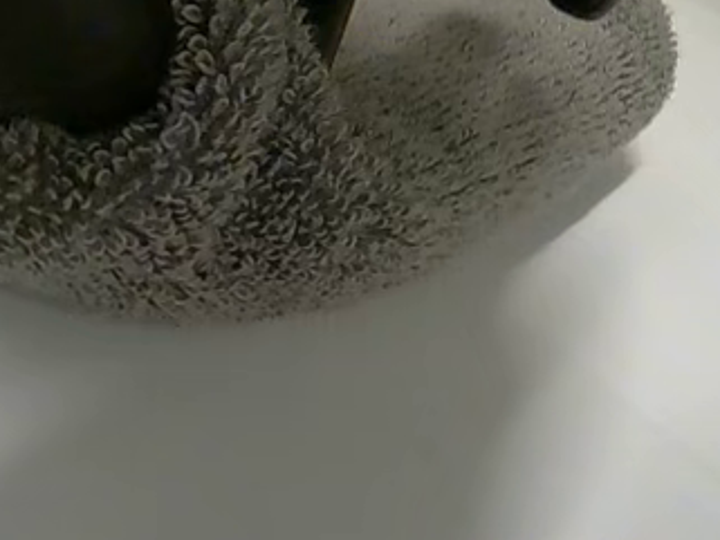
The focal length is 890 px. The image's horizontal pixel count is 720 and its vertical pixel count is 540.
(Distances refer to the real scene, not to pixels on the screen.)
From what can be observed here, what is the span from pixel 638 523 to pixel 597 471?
0.018 m

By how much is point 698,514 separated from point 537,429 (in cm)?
5.3

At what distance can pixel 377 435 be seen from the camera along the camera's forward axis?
264 mm

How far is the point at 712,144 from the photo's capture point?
44.3 cm

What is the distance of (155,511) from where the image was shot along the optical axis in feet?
0.740

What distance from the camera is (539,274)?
336 mm

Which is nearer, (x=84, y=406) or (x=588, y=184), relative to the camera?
(x=84, y=406)

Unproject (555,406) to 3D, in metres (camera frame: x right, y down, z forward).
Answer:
(0.061, 0.043, 0.296)

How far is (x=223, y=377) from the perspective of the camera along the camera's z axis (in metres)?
0.256

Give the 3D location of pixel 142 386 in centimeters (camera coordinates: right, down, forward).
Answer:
(-6.1, 3.3, 24.5)

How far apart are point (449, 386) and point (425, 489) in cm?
3.8

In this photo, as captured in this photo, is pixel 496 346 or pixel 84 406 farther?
pixel 496 346

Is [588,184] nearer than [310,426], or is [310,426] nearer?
[310,426]

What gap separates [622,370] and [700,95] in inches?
8.66

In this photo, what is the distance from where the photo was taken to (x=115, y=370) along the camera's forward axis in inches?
9.63

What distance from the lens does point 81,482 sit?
223mm

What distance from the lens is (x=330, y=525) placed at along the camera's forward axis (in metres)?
0.240
